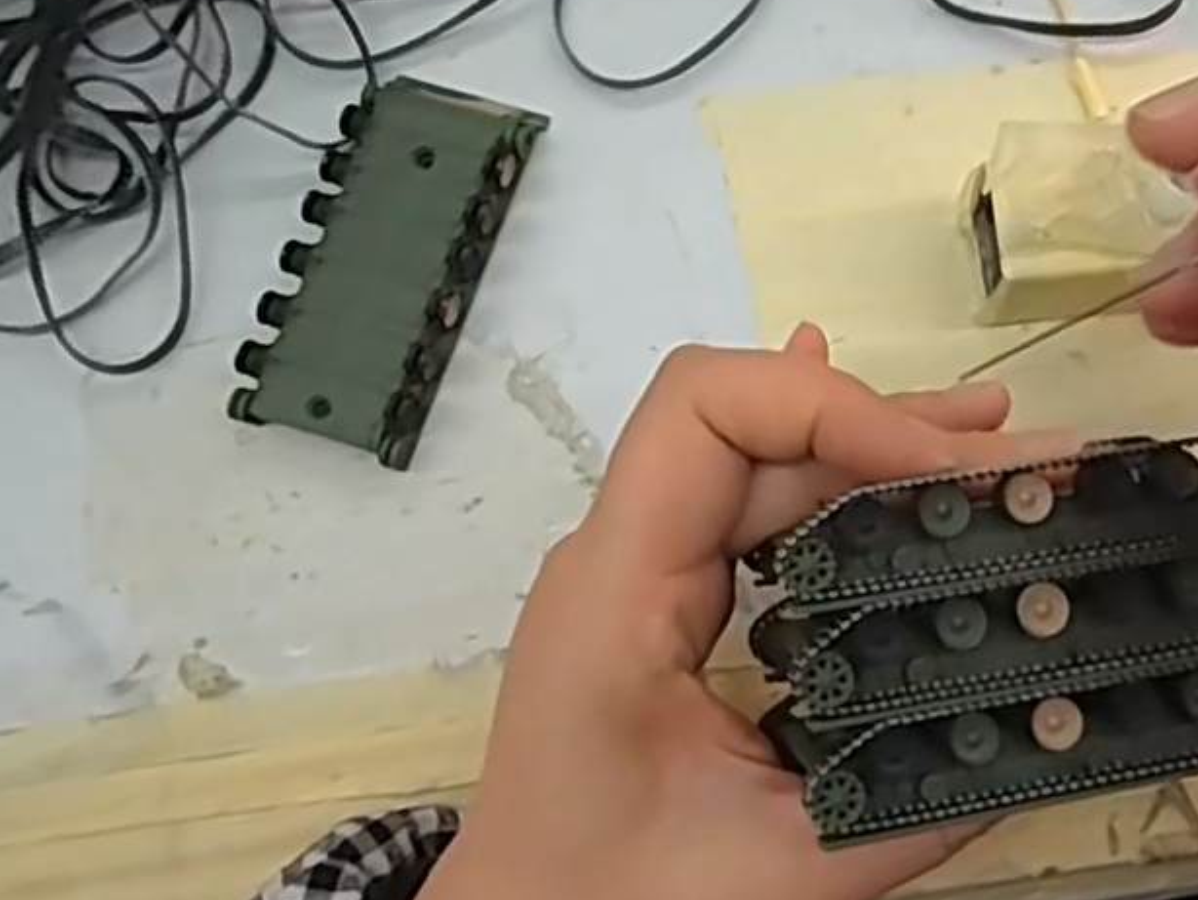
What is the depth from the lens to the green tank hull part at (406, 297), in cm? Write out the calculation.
Edge pixels: (452, 91), (313, 435)
True size across the view ≈ 9.1 cm
Apparent size = √((452 - 313)² + (435 - 91)²) = 371 px
Focal length ≈ 1180 px
Distance from the camera = focal length · true size / apparent size = 1180 · 9.1 / 371 = 28.9 cm
